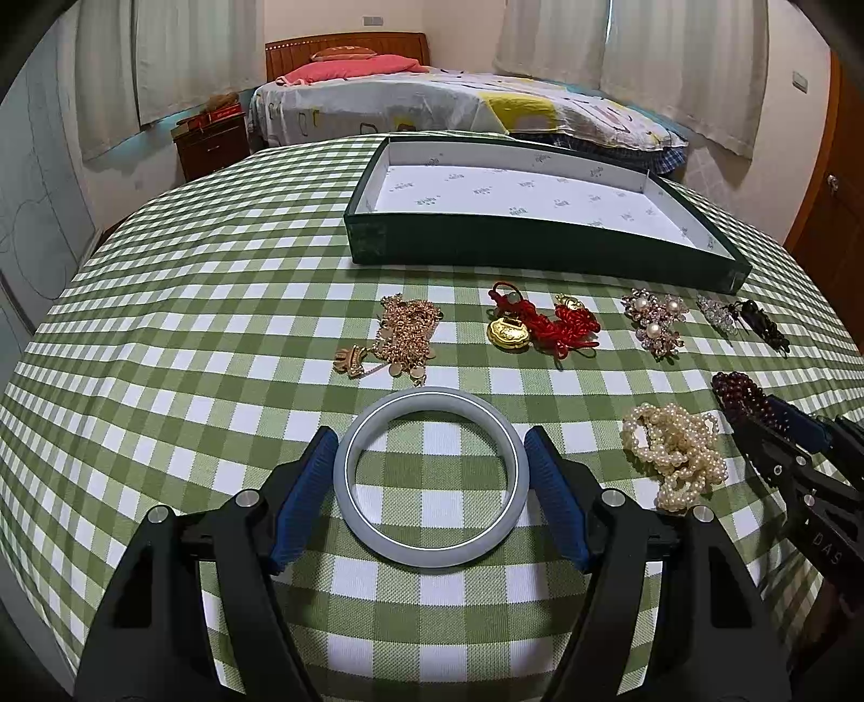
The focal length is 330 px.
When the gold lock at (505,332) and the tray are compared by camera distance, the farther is the tray.
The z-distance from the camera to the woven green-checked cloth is 14.2 cm.
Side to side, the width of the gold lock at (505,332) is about 2.1 cm.
